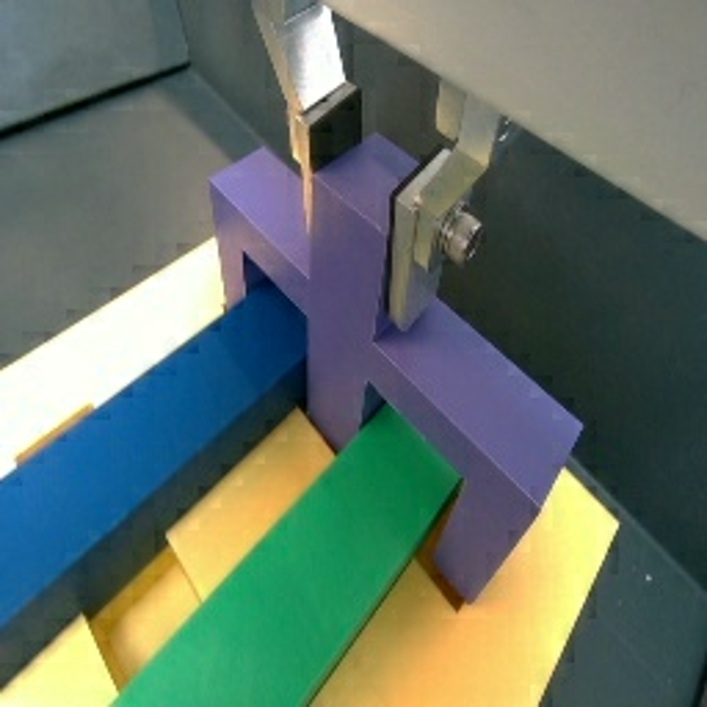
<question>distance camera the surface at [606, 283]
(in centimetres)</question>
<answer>23.9</answer>
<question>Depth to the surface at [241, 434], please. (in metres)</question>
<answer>0.178</answer>
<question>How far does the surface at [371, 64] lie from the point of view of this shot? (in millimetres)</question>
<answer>285</answer>
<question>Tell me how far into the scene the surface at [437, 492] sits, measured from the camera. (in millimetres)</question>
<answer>163</answer>
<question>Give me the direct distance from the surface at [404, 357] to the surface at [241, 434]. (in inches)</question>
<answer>3.0</answer>
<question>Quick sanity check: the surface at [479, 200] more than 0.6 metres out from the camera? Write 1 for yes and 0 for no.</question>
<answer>0</answer>
